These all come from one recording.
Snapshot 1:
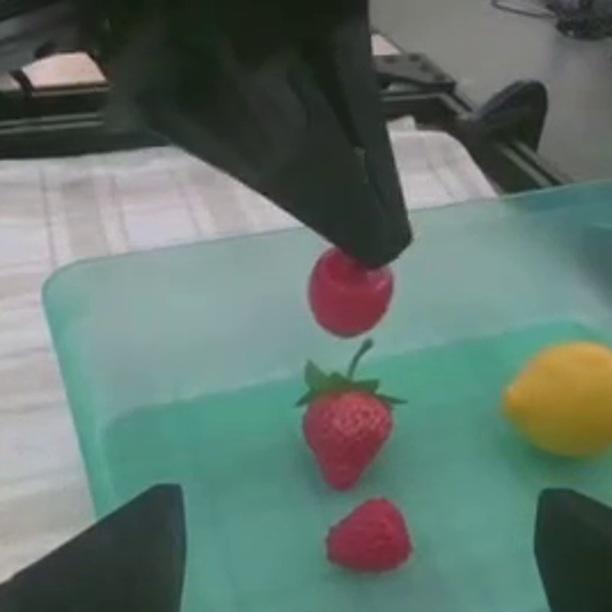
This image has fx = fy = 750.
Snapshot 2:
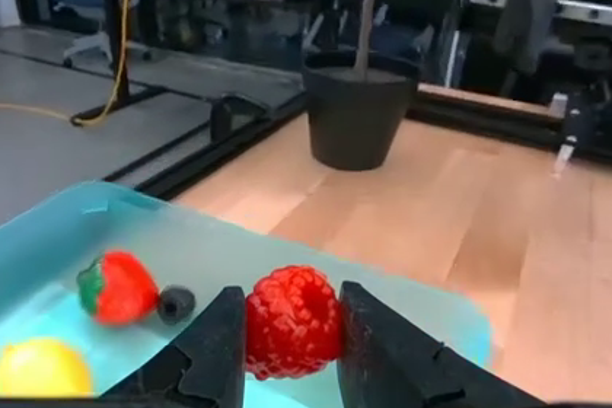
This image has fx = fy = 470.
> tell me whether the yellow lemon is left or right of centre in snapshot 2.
left
